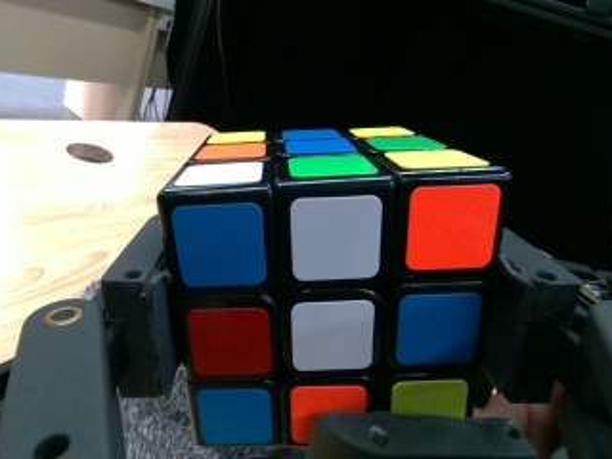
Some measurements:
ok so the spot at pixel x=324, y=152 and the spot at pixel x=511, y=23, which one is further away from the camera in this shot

The spot at pixel x=511, y=23

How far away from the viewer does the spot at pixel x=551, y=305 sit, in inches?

~3 in

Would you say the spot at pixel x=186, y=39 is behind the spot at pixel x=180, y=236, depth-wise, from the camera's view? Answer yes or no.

Yes

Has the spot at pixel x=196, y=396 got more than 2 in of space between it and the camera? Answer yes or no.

Yes

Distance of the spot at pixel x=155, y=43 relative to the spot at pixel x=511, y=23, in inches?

~54 in

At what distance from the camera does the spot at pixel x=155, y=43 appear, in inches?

~68 in

